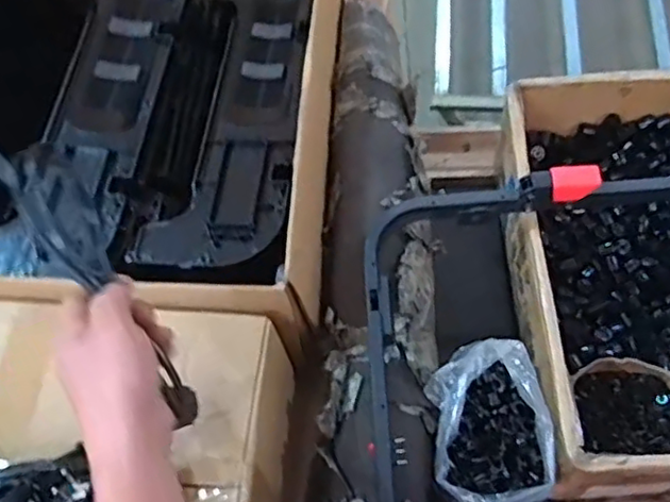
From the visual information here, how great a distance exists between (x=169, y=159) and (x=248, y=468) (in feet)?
1.30

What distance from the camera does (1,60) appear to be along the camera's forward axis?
2.971ft

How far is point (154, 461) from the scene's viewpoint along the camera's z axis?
17.45 inches

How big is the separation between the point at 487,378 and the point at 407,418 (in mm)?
108

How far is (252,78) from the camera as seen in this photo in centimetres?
91.0

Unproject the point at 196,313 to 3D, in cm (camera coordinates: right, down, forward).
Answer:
(-13.3, 6.2, 68.0)

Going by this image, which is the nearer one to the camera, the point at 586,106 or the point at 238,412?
the point at 238,412

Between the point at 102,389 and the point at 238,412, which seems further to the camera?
the point at 238,412

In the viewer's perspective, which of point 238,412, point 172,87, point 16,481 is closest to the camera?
point 16,481

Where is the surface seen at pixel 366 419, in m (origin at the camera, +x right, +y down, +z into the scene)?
(0.034, 0.174, 0.692)

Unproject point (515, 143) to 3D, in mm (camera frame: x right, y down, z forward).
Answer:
(232, -137, 865)

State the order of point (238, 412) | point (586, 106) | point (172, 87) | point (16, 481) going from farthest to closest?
1. point (586, 106)
2. point (172, 87)
3. point (238, 412)
4. point (16, 481)

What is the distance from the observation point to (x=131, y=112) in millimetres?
858

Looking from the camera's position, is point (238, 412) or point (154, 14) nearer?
point (238, 412)

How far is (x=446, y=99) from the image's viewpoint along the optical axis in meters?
1.85

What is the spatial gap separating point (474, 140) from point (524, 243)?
0.34 metres

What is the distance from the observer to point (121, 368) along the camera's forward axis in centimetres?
45.6

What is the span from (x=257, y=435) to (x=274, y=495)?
0.309 ft

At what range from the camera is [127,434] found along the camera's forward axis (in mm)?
440

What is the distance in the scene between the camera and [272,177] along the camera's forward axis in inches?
31.94

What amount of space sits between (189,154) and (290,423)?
34.9cm

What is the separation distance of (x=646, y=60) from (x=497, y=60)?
46.6 centimetres

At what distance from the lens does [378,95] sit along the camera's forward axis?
919 mm
